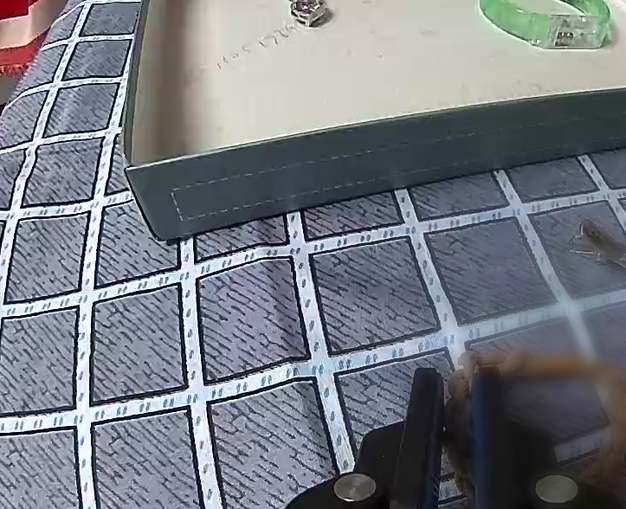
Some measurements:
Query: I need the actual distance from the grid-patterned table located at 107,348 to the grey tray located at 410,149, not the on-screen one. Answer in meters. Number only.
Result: 0.120
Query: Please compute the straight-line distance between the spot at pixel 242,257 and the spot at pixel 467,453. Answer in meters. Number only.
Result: 0.095
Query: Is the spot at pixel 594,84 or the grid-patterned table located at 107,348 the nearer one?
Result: grid-patterned table located at 107,348
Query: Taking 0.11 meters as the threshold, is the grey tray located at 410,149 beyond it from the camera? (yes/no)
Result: yes
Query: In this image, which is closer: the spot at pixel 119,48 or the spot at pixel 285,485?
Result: spot at pixel 285,485
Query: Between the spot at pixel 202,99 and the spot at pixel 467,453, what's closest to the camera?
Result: spot at pixel 467,453
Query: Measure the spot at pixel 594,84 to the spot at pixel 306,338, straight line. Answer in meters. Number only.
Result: 0.184
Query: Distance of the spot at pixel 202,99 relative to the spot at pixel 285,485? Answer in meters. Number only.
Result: 0.162
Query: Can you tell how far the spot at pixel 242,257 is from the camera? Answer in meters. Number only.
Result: 0.179
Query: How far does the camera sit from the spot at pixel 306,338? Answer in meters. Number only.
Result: 0.158
